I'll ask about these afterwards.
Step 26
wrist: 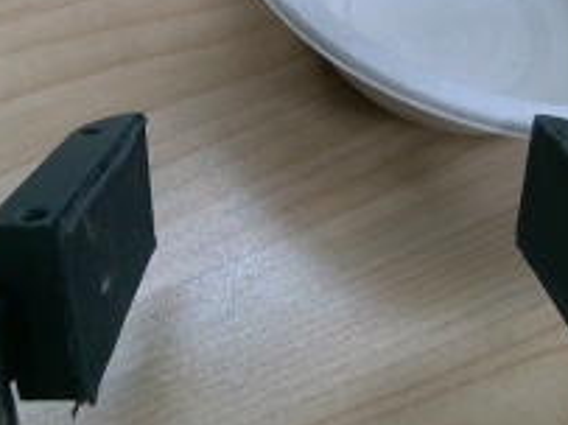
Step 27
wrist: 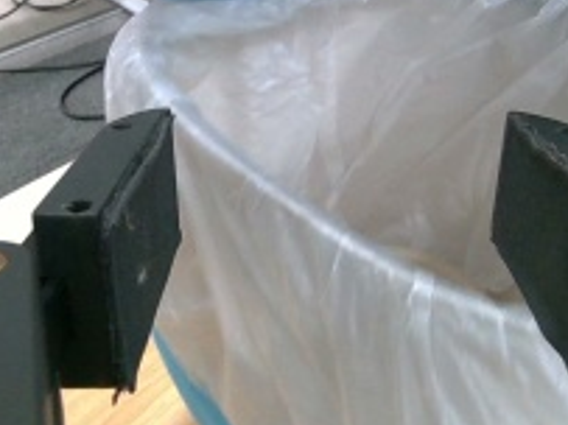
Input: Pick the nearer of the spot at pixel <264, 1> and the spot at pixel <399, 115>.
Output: the spot at pixel <264, 1>
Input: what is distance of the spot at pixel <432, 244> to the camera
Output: approximately 36.3 cm
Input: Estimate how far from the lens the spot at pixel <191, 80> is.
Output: approximately 23.5 cm
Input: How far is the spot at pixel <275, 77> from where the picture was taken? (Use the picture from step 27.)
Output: approximately 27.2 cm
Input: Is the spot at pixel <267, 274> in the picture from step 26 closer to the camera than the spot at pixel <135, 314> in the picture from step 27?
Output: no
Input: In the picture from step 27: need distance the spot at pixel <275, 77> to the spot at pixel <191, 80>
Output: approximately 5.0 cm
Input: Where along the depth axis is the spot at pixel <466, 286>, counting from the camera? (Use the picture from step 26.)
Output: approximately 14.3 cm
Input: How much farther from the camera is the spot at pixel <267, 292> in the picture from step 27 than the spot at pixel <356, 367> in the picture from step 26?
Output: 3.3 cm
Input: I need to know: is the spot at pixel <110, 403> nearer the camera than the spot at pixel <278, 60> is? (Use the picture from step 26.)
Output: yes
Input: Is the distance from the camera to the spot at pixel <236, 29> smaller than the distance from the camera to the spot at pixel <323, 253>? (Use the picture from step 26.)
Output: no
